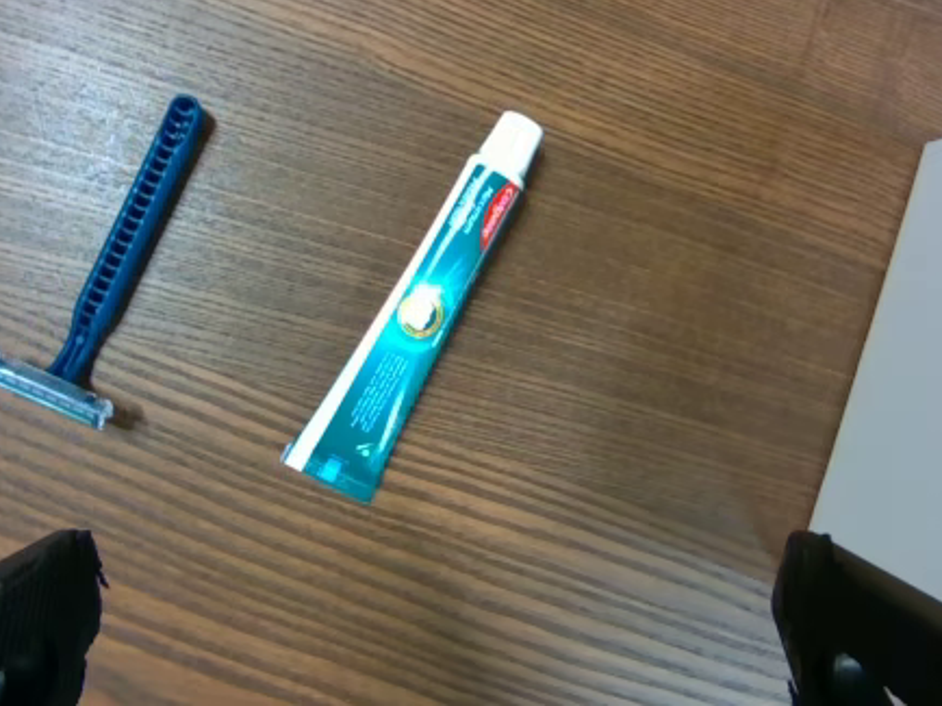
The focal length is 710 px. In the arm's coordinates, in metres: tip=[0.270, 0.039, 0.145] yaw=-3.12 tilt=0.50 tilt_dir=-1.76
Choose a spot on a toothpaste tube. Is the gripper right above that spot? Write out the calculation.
Toothpaste tube: at (341, 448)
Where the gripper would land: (391, 425)
Offset right in the image ≈ -0.016 m
Offset up in the image ≈ -0.008 m
Image right, in the arm's axes = (cos(yaw), sin(yaw)) = (cos(-3.12), sin(-3.12)) = (-1.000, -0.022)
Image up, in the arm's axes = (-sin(yaw), cos(yaw)) = (0.022, -1.000)
Move = offset right × image right + offset up × image up = -0.016 × (-1.000, -0.022) + (-0.008) × (0.022, -1.000) = (0.016, 0.008) m
Goal = tip + move = (0.270, 0.039) + (0.016, 0.008) = (0.286, 0.047) m
Distance to move = √(0.016² + 0.008²) = 0.018 m
Lined up (within 0.02 m)? 0.018 < 0.02, so yes
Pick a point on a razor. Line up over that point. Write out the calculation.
Razor: at (53, 387)
Where the gripper would land: (391, 425)
Offset right in the image ≈ -0.107 m
Offset up in the image ≈ 0.014 m
Image right, in the arm's axes = (cos(yaw), sin(yaw)) = (cos(-3.12), sin(-3.12)) = (-1.000, -0.022)
Image up, in the arm's axes = (-sin(yaw), cos(yaw)) = (0.022, -1.000)
Move = offset right × image right + offset up × image up = -0.107 × (-1.000, -0.022) + 0.014 × (0.022, -1.000) = (0.107, -0.012) m
Goal = tip + move = (0.270, 0.039) + (0.107, -0.012) = (0.377, 0.027) m
Distance to move = √(0.107² + (-0.012)²) = 0.108 m
Lined up before the move (within 0.02 m)? 0.108 ≥ 0.02, so no
